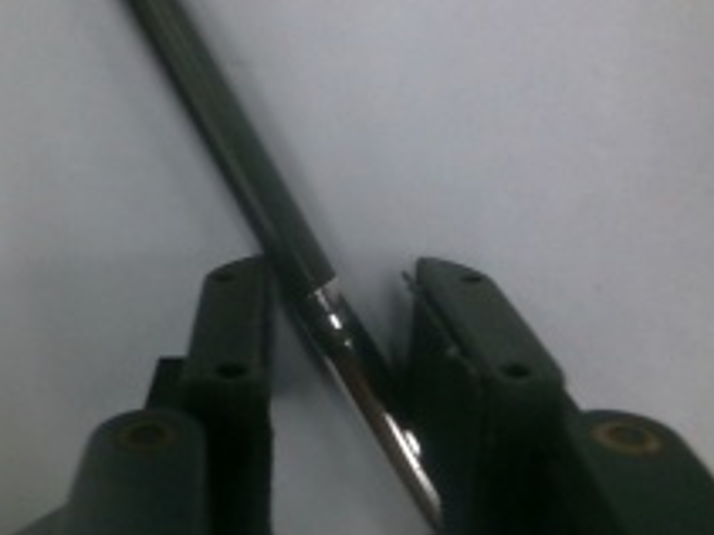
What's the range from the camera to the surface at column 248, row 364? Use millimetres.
approx. 70 mm
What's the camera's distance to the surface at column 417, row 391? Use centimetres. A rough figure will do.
approx. 9 cm
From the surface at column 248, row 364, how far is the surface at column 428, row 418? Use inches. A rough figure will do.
approx. 1 in
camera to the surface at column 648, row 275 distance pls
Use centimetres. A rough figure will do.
approx. 11 cm
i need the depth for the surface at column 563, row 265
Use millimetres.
approx. 110 mm
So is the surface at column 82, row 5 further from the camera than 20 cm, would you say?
no
